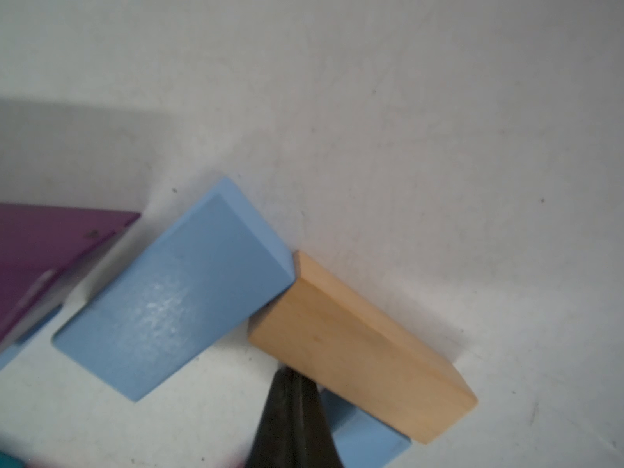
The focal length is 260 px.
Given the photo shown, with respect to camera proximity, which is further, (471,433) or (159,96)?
(471,433)

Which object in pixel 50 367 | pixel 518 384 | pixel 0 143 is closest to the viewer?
pixel 0 143

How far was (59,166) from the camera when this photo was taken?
0.062m

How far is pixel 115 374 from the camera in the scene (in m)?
0.067

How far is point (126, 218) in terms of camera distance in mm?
62

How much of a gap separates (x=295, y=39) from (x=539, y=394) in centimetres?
15.0

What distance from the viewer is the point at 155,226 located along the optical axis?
70mm

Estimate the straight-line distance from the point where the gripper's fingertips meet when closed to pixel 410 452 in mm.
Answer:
65

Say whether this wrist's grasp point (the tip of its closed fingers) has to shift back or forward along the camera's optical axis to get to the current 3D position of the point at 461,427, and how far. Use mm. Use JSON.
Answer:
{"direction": "forward", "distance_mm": 20}

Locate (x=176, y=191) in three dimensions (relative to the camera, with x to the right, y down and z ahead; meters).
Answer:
(-0.036, -0.010, 0.067)

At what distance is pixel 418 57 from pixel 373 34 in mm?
12

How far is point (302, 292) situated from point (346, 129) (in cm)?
4.0

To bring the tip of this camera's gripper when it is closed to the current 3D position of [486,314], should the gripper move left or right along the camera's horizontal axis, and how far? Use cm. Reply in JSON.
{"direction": "right", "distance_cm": 6.6}

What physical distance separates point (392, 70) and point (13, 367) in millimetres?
142

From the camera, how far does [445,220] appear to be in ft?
0.264

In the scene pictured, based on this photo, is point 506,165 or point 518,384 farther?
point 518,384

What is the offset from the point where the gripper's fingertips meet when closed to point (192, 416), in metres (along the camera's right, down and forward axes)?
(-0.039, 0.013, 0.001)

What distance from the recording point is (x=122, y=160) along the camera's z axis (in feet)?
0.208

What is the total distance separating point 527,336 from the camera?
0.101 metres

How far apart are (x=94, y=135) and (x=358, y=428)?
110mm

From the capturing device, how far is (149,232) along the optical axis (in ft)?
0.230

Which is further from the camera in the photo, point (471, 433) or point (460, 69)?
point (471, 433)

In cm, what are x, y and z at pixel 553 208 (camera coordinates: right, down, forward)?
(7.2, -0.7, 8.4)

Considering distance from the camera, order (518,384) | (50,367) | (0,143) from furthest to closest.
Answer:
(518,384), (50,367), (0,143)

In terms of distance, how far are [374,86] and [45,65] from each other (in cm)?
7.6

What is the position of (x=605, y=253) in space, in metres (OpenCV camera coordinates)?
(0.095, 0.006, 0.092)

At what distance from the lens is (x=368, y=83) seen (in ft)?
0.215
